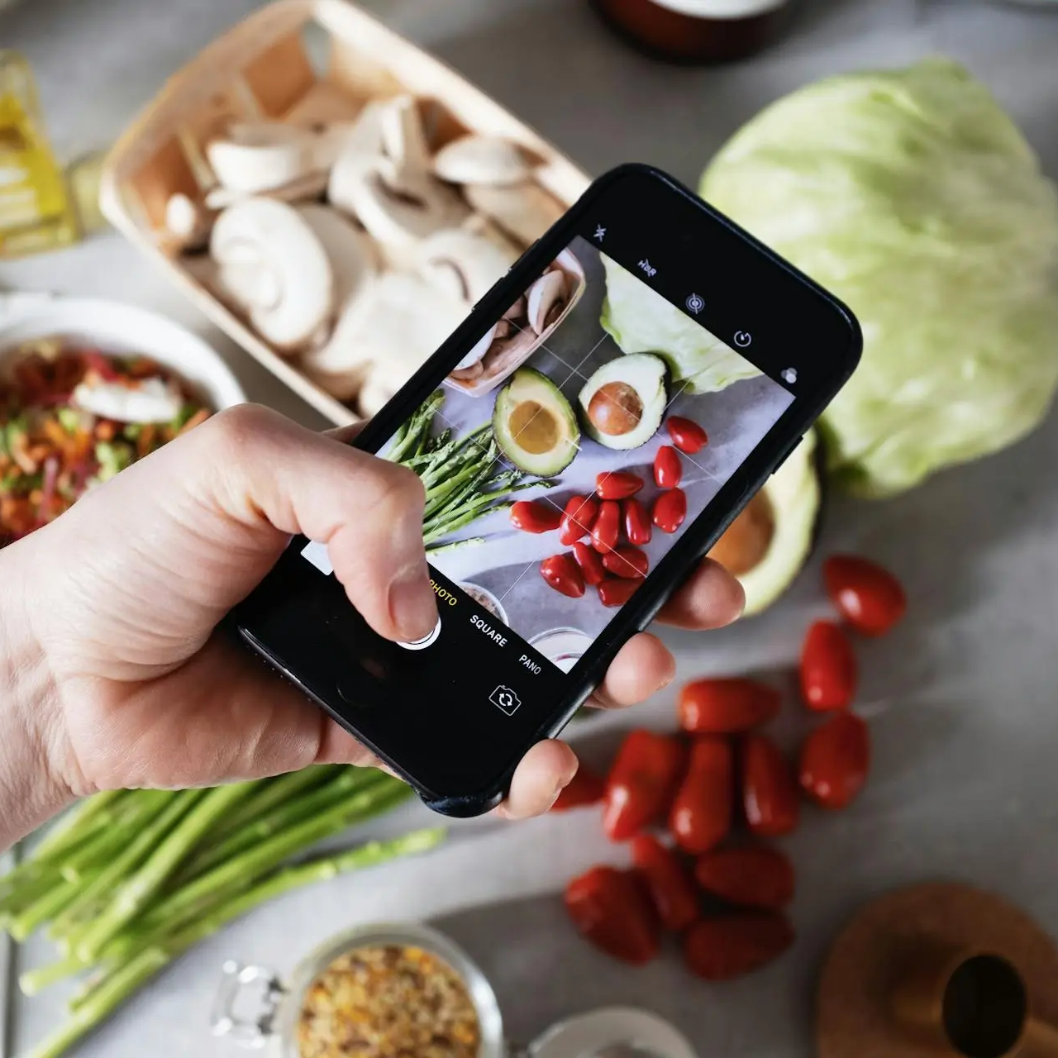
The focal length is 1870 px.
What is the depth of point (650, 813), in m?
0.612
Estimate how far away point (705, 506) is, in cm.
50.2
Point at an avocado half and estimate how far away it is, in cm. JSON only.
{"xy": [774, 529], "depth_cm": 60.7}
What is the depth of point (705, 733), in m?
0.620
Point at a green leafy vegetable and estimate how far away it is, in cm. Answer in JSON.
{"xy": [914, 259], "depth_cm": 59.6}
